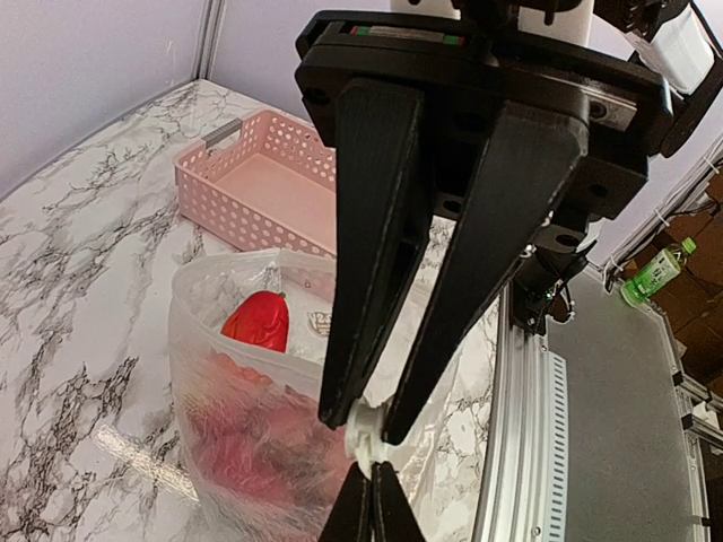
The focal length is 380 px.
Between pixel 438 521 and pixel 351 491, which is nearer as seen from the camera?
pixel 351 491

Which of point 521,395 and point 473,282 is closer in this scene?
point 473,282

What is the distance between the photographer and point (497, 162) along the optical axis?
7.1 centimetres

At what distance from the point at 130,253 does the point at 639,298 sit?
96.1 centimetres

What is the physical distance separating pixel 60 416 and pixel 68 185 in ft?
1.060

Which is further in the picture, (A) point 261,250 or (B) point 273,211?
(B) point 273,211

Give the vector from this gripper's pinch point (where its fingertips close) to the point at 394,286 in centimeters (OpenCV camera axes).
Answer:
(0.6, -5.1, 1.7)

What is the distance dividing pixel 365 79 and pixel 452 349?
6.3cm

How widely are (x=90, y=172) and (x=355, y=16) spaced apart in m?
0.530

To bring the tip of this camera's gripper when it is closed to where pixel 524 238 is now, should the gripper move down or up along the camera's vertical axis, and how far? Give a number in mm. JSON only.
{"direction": "up", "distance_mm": 61}

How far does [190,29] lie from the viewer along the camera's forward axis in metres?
0.589

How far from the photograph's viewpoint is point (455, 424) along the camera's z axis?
0.406m

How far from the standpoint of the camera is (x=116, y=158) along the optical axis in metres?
0.466

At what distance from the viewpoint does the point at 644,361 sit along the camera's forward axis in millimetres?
631

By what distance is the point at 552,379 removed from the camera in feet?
1.653

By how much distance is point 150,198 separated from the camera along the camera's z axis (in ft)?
1.464

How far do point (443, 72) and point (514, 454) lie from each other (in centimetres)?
44.6

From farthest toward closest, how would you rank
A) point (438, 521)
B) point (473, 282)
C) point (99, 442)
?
point (438, 521) > point (99, 442) > point (473, 282)

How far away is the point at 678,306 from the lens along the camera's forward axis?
1.991 m

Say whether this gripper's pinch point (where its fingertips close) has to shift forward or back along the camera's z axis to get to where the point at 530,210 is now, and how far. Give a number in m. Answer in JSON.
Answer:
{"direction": "back", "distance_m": 0.023}

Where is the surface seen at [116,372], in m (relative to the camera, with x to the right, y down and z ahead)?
(-0.241, 0.089, 0.303)

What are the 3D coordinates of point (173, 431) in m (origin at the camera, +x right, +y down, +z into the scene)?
(-0.176, 0.138, 0.294)

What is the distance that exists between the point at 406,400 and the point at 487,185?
49mm

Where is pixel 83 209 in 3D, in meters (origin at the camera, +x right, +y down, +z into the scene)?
(-0.369, -0.089, 0.393)

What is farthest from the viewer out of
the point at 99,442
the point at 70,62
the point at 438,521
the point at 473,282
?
the point at 70,62

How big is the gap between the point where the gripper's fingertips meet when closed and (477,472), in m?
0.346

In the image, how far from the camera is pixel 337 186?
80 mm
